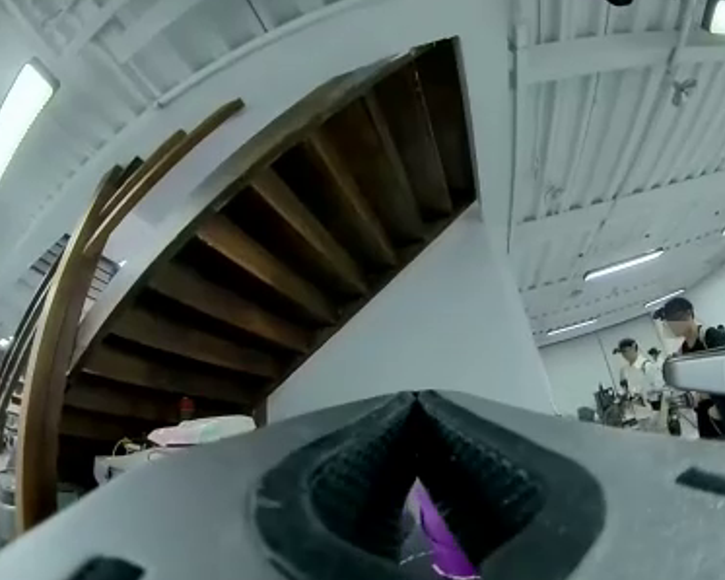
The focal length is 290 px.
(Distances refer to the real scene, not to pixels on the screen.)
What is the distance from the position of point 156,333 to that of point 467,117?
1.85 m

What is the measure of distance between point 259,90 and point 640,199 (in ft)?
11.25

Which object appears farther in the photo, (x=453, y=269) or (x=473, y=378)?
(x=453, y=269)

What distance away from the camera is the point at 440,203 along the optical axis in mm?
1854

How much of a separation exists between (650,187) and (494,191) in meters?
2.03

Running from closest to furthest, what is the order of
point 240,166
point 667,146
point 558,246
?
point 240,166 → point 667,146 → point 558,246

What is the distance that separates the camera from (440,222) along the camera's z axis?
77.95 inches

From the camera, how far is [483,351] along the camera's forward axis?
1.69 m

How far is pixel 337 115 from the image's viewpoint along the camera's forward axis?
108.0 centimetres

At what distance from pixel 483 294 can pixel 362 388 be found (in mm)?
979

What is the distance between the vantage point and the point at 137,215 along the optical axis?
1209 mm

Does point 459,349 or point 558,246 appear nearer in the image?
point 459,349

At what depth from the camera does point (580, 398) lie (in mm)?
4541

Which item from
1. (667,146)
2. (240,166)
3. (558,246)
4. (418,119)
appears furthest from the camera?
(558,246)

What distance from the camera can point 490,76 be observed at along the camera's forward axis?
3.299 ft

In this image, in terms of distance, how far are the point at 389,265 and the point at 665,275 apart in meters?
5.58

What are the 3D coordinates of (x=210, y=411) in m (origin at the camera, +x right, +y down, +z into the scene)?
(-0.994, 0.802, 1.823)

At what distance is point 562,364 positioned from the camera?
483.9cm

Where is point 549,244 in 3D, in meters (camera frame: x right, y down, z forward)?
(2.058, -0.469, 2.808)

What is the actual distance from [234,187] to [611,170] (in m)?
2.75

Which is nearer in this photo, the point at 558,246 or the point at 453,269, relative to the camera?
the point at 453,269

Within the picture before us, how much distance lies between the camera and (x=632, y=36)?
80.4 cm

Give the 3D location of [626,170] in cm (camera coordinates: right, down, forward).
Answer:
(228.4, -99.2, 178.7)
